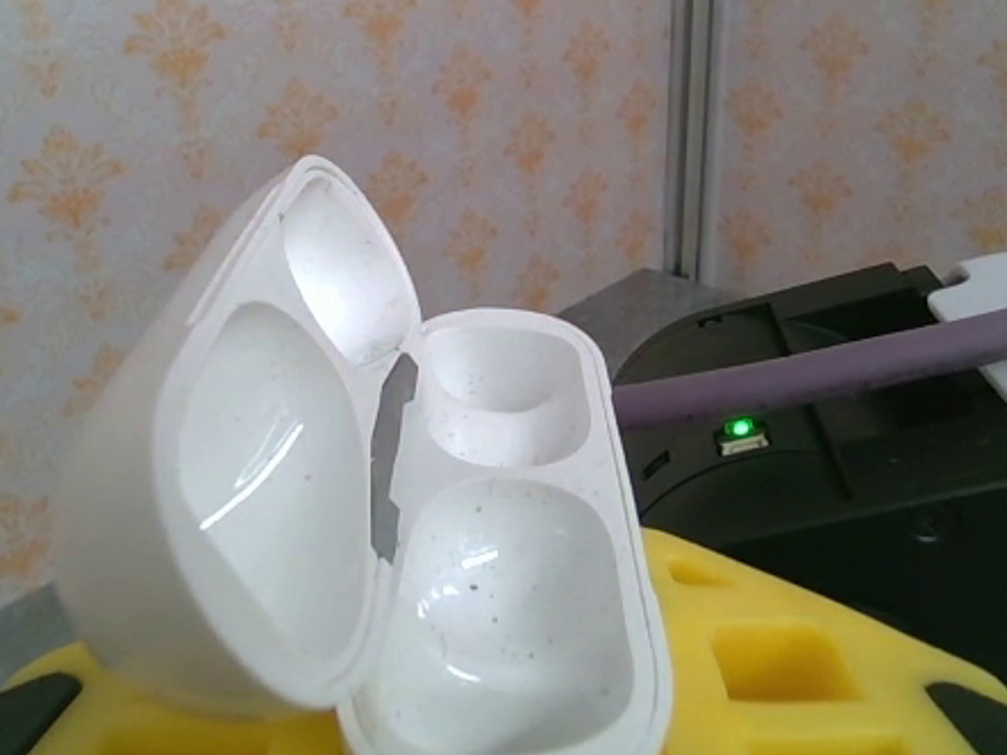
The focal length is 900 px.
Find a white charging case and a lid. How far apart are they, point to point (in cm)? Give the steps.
White charging case: at (287, 537), depth ≈ 5.9 cm
Lid: at (228, 515), depth ≈ 5.4 cm
Gap across the image ≈ 0.4 cm
Depth gap = 5.9 - 5.4 = 0.5 cm
Total distance = √(gap across the image² + depth gap²) = √(0.4² + 0.5²) = 0.6 cm
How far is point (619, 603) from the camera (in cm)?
6.5
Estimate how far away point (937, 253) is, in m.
0.735
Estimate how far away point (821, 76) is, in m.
0.759
